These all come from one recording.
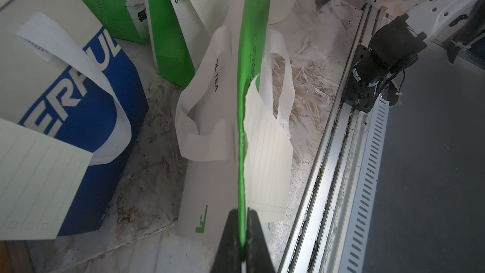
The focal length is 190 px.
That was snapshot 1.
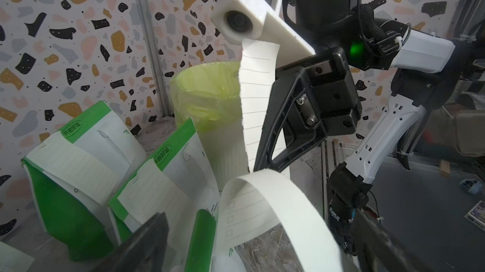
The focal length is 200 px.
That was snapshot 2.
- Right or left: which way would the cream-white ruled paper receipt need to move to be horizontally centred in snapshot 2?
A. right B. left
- A.
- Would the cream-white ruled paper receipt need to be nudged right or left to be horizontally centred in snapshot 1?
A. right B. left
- A.
